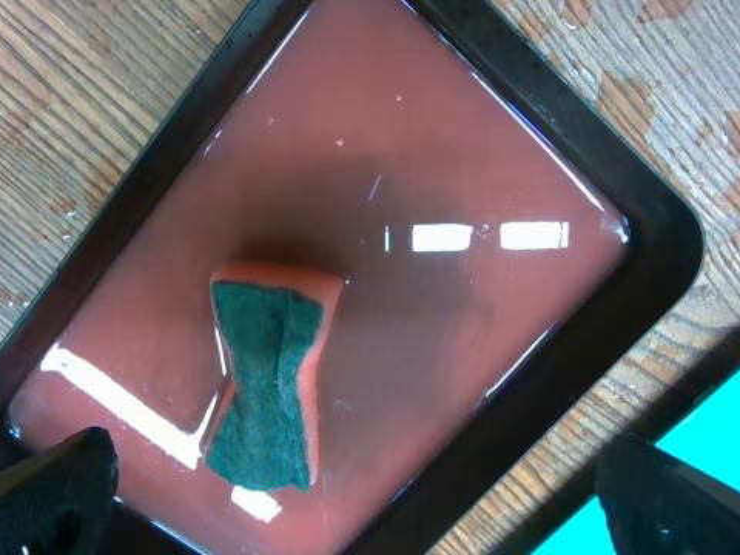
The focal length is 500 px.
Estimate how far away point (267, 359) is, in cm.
19.9
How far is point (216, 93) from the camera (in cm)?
18.9
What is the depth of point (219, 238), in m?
0.21
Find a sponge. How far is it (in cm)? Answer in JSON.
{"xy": [273, 299], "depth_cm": 19.4}
